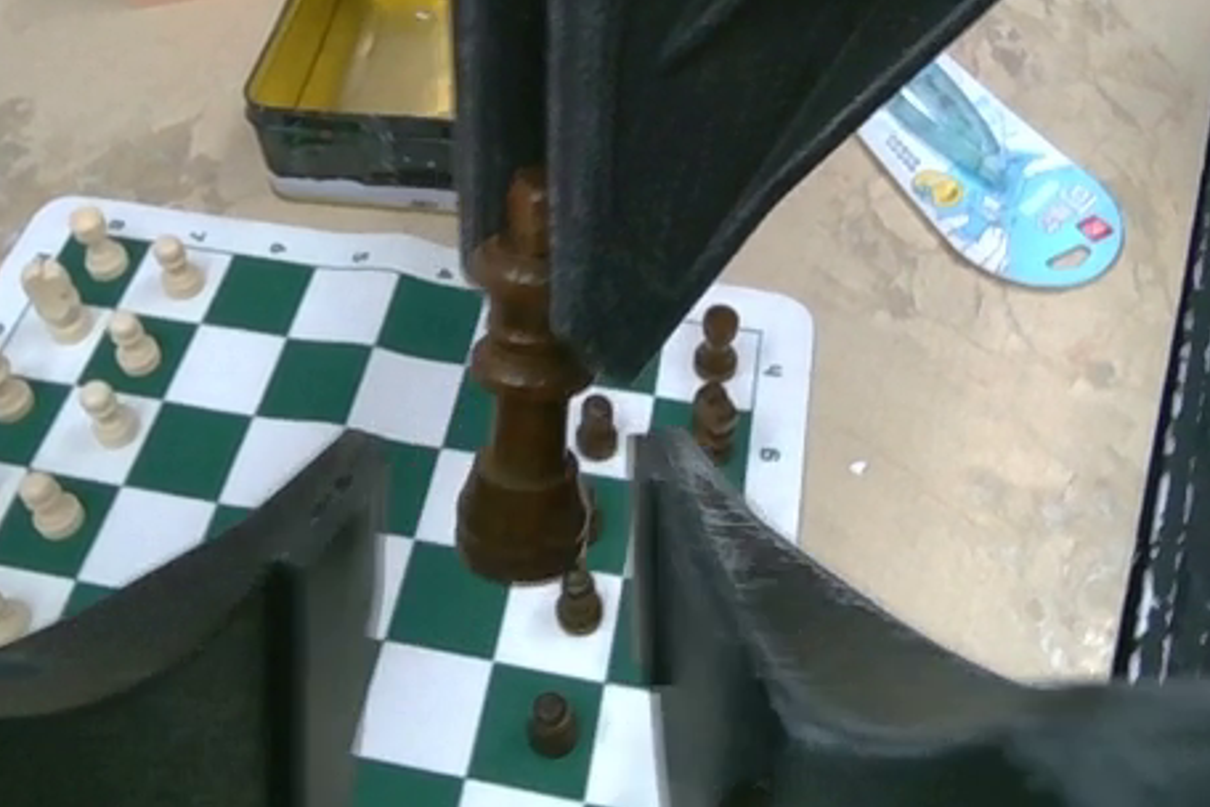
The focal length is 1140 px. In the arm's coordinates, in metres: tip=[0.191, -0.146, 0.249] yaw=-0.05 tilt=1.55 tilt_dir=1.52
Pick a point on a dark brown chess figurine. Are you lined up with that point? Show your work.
Dark brown chess figurine: pixel (521, 513)
Going straight down, the gripper lands at: (522, 458)
Error right in the picture ≈ -0.001 m
Error up in the picture ≈ -0.006 m
Picture right, in the arm's axes = (cos(yaw), sin(yaw)) = (cos(-0.05), sin(-0.05)) = (0.999, -0.050)
Picture up, in the arm's axes = (-sin(yaw), cos(yaw)) = (0.050, 0.999)
Move = error right * picture right + error up * picture up = -0.001 * (0.999, -0.050) + (-0.006) * (0.050, 0.999) = (-0.001, -0.006) m
Target = tip + move = (0.191, -0.146) + (-0.001, -0.006) = (0.190, -0.152) m
Distance to move = sqrt((-0.001)^2 + (-0.006)^2) = 0.006 m
Lined up (within 0.02 m)? 0.006 < 0.02, so yes
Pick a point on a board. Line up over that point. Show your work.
Board: pixel (319, 335)
Going straight down, the gripper lands at: (522, 458)
Error right in the picture ≈ -0.103 m
Error up in the picture ≈ 0.199 m
Picture right, in the arm's axes = (cos(yaw), sin(yaw)) = (cos(-0.05), sin(-0.05)) = (0.999, -0.050)
Picture up, in the arm's axes = (-sin(yaw), cos(yaw)) = (0.050, 0.999)
Move = error right * picture right + error up * picture up = -0.103 * (0.999, -0.050) + 0.199 * (0.050, 0.999) = (-0.093, 0.204) m
Target = tip + move = (0.191, -0.146) + (-0.093, 0.204) = (0.098, 0.058) m
Distance to move = sqrt((-0.093)^2 + 0.204^2) = 0.224 m
Lined up already (within 0.02 m)? 0.224 >= 0.02, so no
